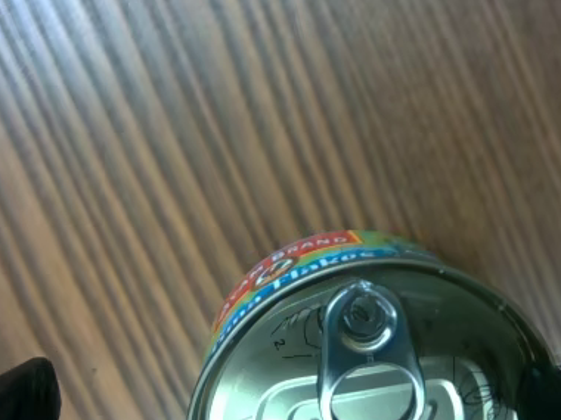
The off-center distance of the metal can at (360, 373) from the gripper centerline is 1.4 centimeters to the right.
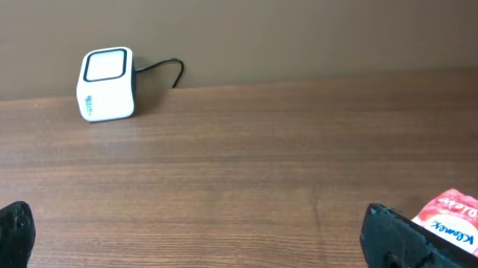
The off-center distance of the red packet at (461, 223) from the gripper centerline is 20.4 centimeters to the right.
